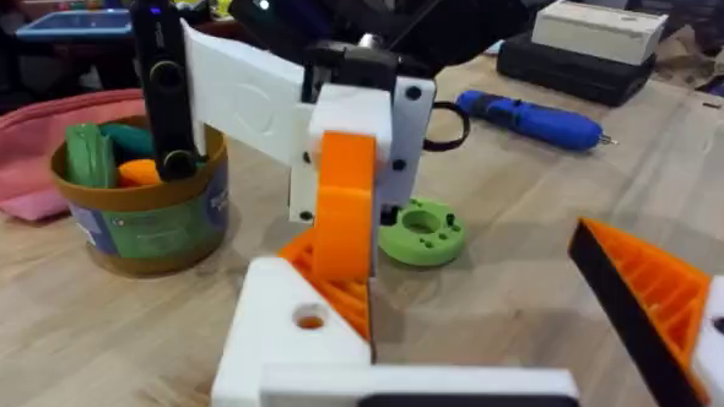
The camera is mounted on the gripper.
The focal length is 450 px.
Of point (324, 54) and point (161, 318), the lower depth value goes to point (324, 54).
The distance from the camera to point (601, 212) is 49.3 cm.
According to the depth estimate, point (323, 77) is 22.2 cm from the camera.
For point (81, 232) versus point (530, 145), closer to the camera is point (81, 232).
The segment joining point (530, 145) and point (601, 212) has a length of 15.8 cm.
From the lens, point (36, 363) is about 32.5 cm away.
